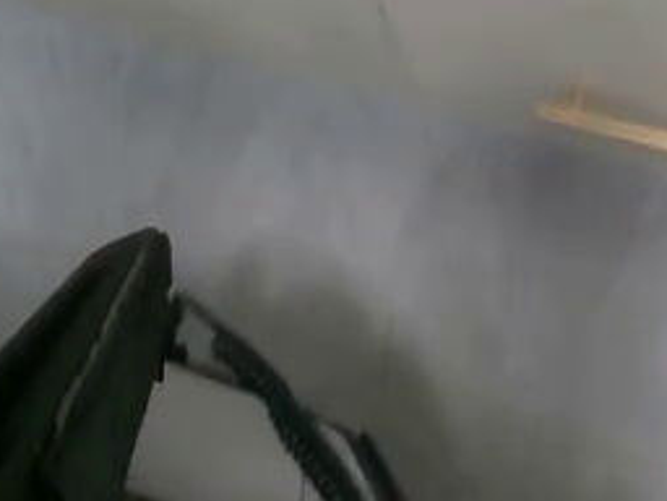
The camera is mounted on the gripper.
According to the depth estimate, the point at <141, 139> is 96 centimeters from the camera.
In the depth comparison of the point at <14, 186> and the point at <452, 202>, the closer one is the point at <452, 202>.
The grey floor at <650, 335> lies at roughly 74 centimeters from the camera.
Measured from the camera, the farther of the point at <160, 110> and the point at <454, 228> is the point at <160, 110>.
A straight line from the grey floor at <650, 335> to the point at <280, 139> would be 42 centimeters long.
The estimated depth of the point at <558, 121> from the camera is 68 centimeters.
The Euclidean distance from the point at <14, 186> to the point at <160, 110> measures 19 centimeters.
